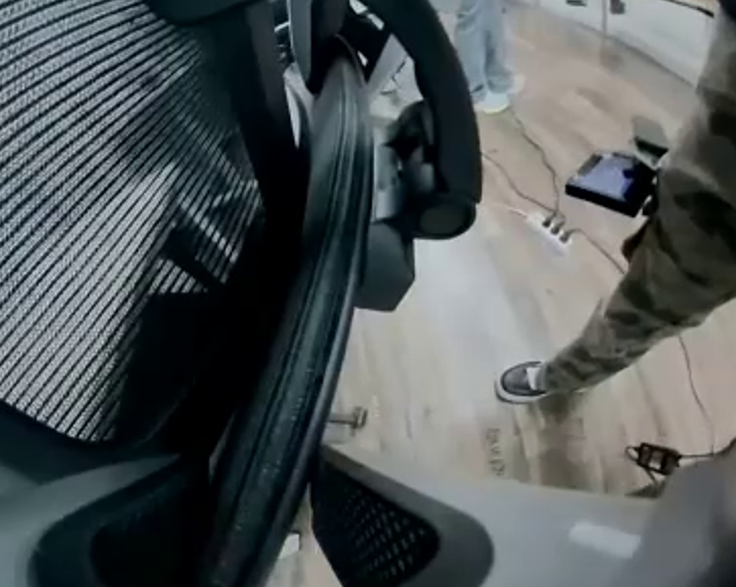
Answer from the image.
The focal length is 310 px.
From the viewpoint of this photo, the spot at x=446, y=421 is 88.6 centimetres away.
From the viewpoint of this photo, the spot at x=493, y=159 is 137.0 centimetres away.
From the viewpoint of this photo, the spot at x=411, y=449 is 85.9 centimetres away.
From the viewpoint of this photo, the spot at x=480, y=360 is 96.0 centimetres away.
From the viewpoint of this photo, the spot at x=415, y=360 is 99.7 centimetres away.
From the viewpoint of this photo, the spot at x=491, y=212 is 123.0 centimetres away.
